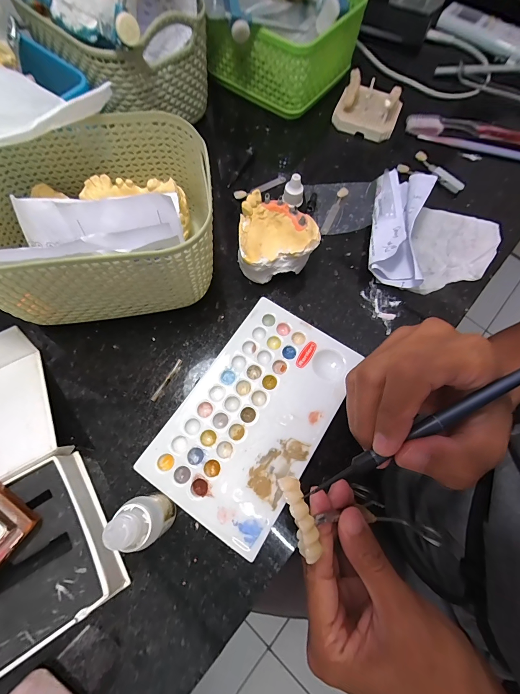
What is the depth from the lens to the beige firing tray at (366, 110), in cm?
32.5
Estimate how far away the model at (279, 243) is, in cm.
24.9
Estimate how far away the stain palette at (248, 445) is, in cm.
21.5
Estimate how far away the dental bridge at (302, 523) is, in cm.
15.8
